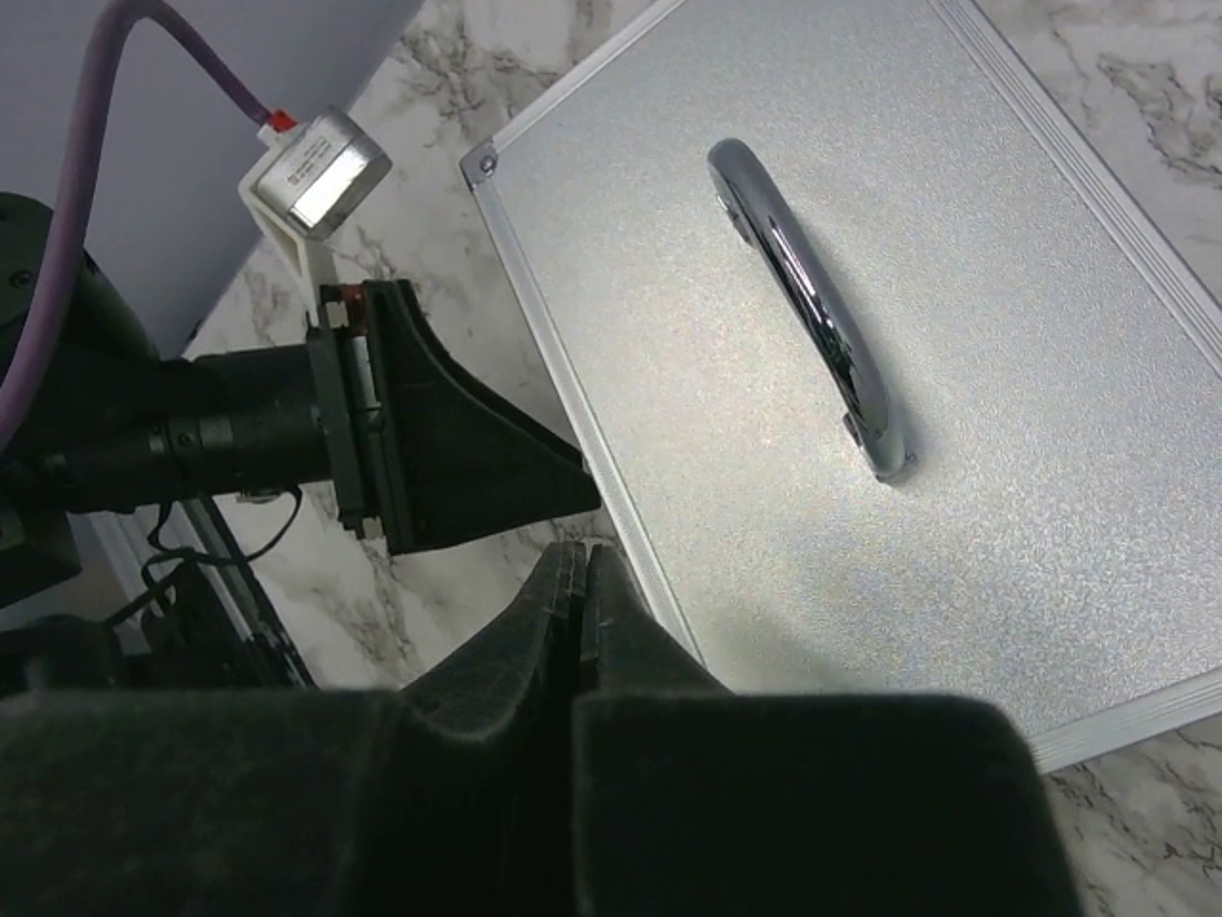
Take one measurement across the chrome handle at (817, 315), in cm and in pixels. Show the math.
Real size ~ 9.0 cm
Endpoints: (720, 142), (903, 469)
Size in the image = sqrt((903 - 720)**2 + (469 - 142)**2) = 375 px
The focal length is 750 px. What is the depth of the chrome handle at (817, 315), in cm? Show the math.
Depth = focal length * real size / size in the image = 750 * 9.0 / 375 = 18.0 cm
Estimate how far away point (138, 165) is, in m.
0.530
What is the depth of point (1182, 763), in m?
0.281
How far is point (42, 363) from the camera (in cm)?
21.2
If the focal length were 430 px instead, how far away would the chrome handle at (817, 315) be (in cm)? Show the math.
Depth = focal length * real size / size in the image = 430 * 9.0 / 375 = 10.3 cm
